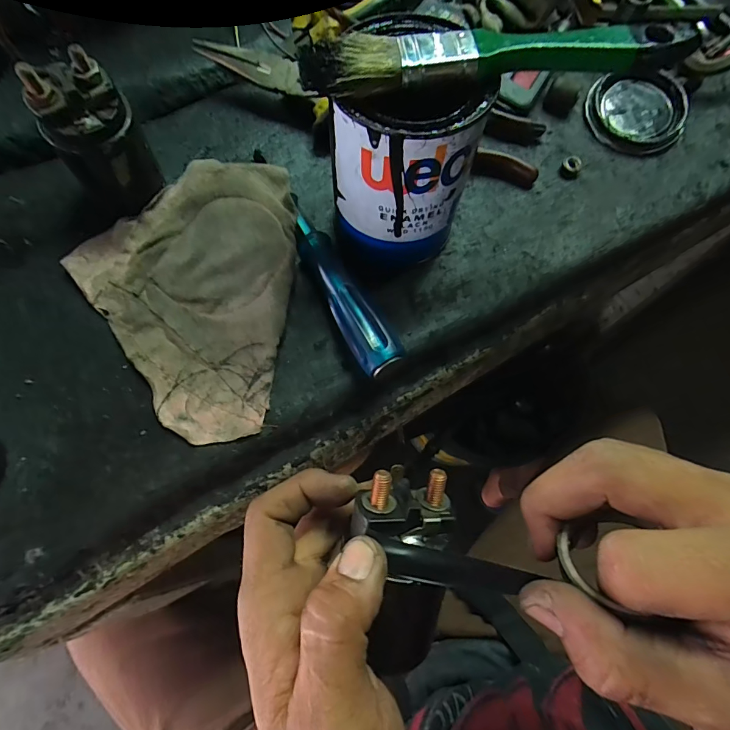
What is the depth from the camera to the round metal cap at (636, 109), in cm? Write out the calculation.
Edge pixels: (582, 112), (688, 112)
Real span parallel to the image plane ~ 8.3 cm
Span in pixels = 688 - 582 = 106 px
Focal length ~ 410 px
Distance from the camera = focal length * real span / span in pixels = 410 * 8.3 / 106 = 32.1 cm
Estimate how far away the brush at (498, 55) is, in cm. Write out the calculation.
Edge pixels: (298, 67), (690, 55)
Real span parallel to the image plane ~ 18.0 cm
Span in pixels = sqrt((690 - 298)**2 + (67 - 55)**2) = 392 px
Distance from the camera = focal length * real span / span in pixels = 410 * 18.0 / 392 = 18.8 cm
